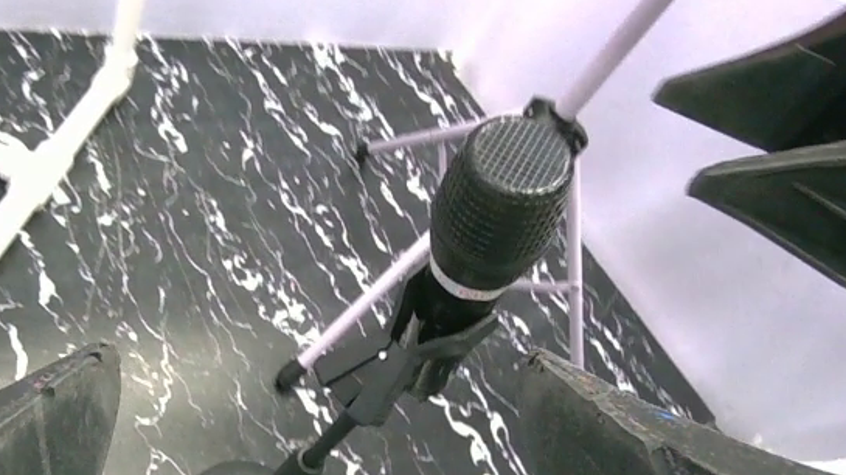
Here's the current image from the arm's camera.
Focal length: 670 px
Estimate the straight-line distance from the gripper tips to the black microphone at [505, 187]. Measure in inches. 3.7 inches.
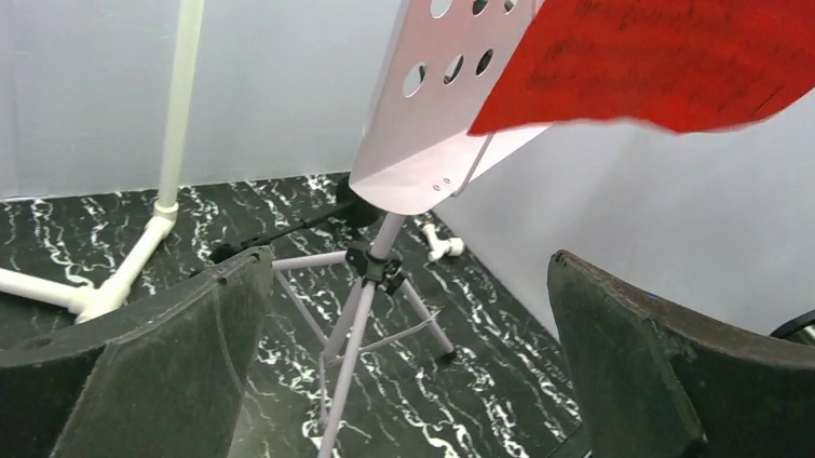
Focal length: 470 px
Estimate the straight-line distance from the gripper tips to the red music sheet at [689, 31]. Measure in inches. 7.7 inches.
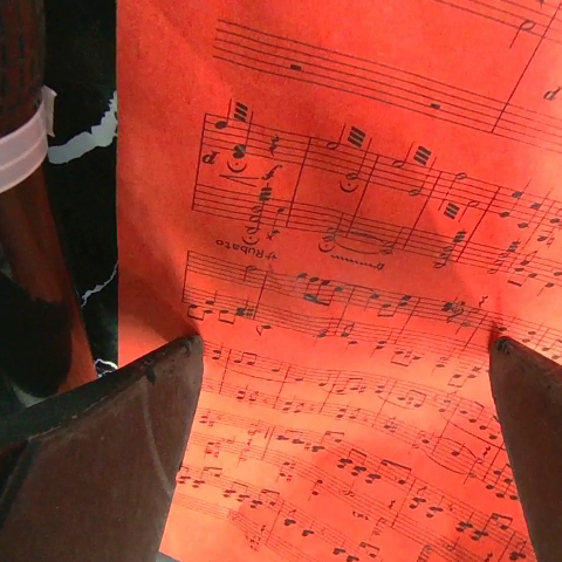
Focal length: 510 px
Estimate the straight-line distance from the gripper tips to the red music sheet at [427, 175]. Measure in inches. 2.4 inches.
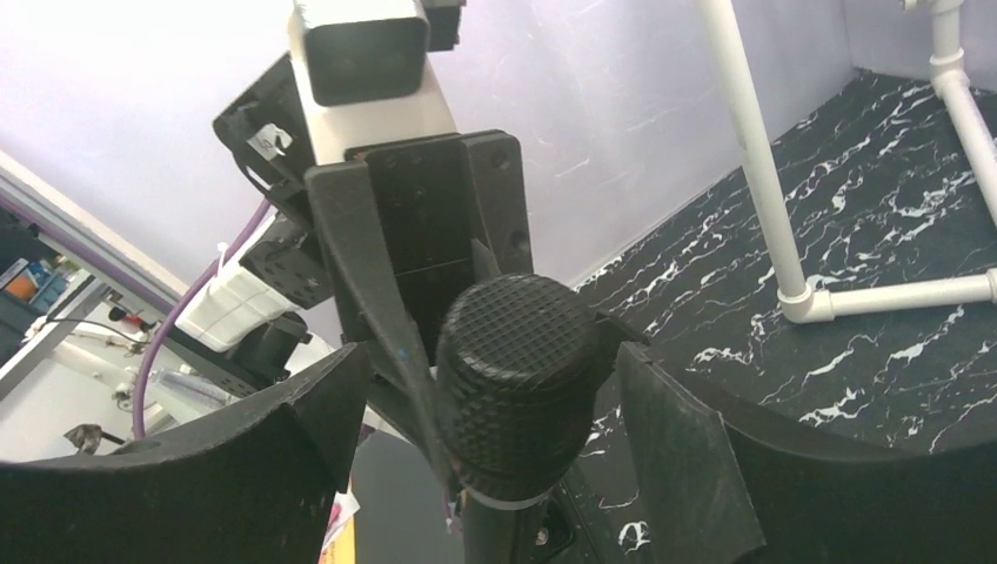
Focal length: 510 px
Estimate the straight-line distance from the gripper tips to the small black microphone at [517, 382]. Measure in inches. 1.6 inches.
